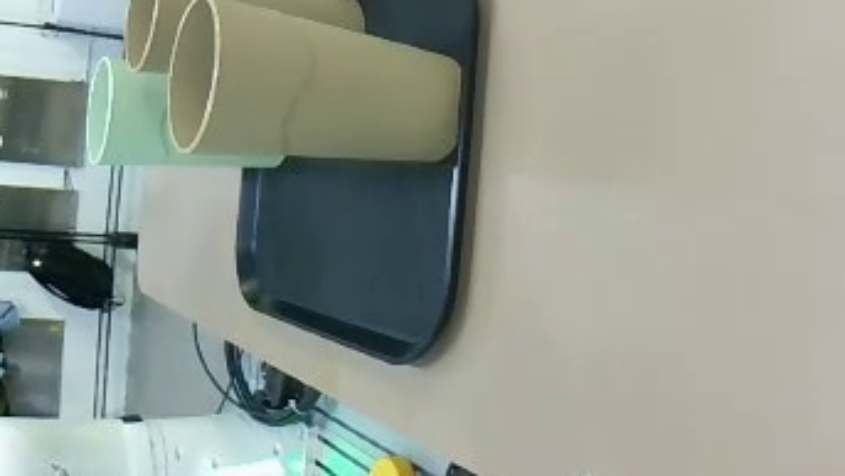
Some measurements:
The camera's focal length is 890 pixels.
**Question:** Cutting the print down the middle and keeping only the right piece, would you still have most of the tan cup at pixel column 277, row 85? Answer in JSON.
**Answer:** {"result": "no"}

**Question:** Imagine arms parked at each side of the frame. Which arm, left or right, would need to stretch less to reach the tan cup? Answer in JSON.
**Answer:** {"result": "left"}

